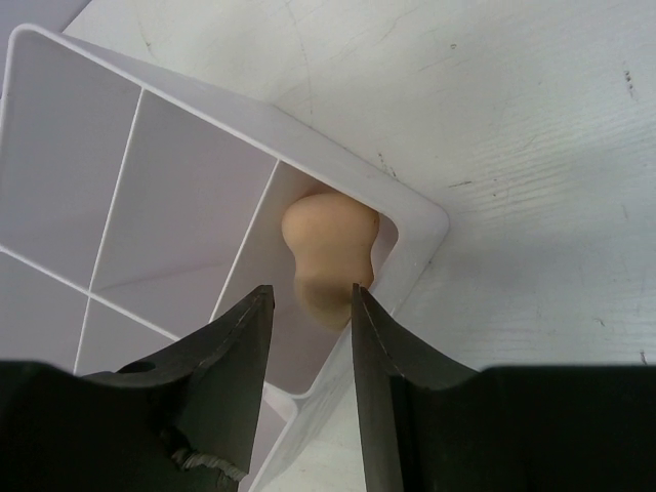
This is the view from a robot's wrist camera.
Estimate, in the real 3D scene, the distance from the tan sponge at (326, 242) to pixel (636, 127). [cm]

13.2cm or so.

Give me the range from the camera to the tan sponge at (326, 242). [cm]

Roughly 14.8cm.

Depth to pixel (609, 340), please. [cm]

Somewhere near 17.2cm.

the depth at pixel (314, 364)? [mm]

That's 183mm.

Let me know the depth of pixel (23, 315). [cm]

Around 20.8cm.

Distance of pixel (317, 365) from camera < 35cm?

yes

